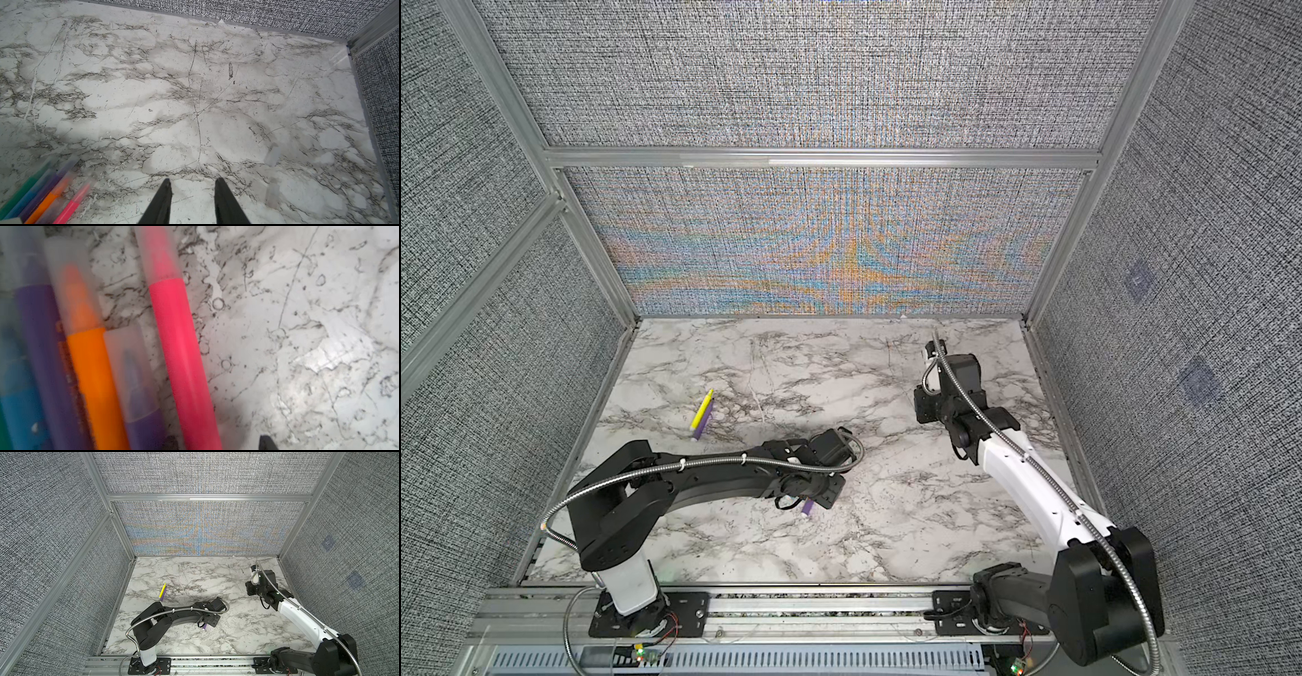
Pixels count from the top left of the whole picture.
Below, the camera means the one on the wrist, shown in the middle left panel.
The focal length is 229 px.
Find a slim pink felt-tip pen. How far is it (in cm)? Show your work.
Pixel: (185, 374)
Endpoints: (164, 354), (199, 346)
Apparent size = √((199 - 164)² + (354 - 346)²) = 36 px
True size ≈ 1.5 cm
Distance from the camera = focal length × true size / apparent size = 229 × 1.5 / 36 = 9.5 cm
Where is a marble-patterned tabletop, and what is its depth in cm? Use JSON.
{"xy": [377, 285], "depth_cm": 10.6}
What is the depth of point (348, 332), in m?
0.11
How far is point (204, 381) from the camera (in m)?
0.10
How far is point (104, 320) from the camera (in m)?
0.10
